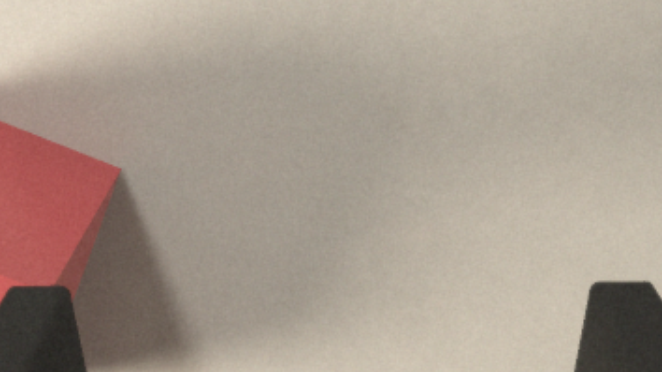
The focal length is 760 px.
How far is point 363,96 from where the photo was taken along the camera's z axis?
16.1 cm

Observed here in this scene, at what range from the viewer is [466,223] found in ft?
0.575

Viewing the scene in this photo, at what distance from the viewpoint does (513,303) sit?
0.186m

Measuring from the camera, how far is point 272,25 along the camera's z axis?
15.4 centimetres

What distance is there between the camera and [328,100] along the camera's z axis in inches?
6.36

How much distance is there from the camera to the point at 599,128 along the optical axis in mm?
163

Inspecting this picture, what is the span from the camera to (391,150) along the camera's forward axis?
167 millimetres
